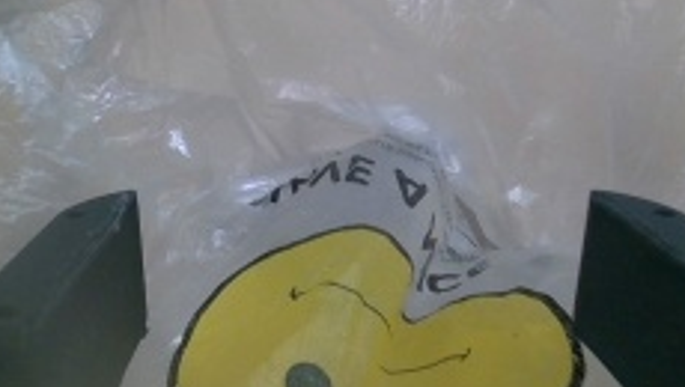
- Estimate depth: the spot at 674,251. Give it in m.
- 0.079 m
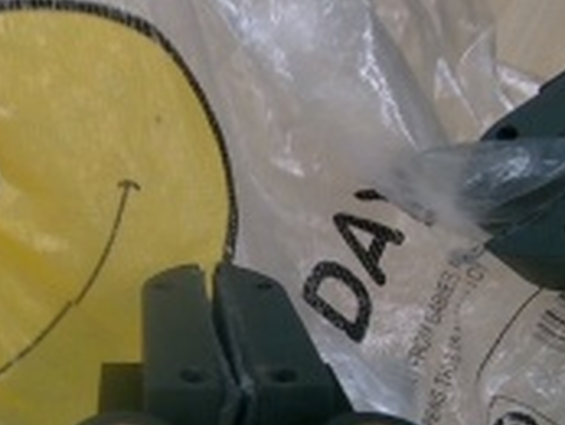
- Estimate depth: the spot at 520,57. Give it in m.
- 0.368 m
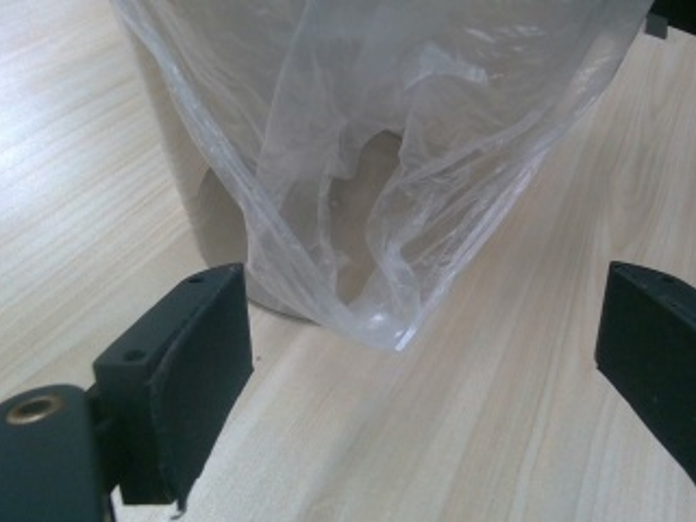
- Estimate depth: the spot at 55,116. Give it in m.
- 0.267 m
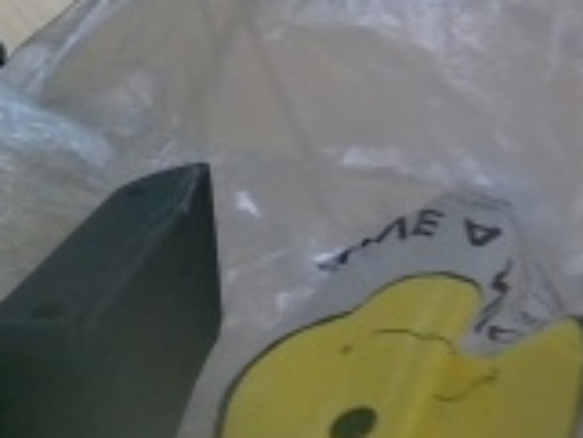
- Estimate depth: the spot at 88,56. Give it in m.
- 0.186 m
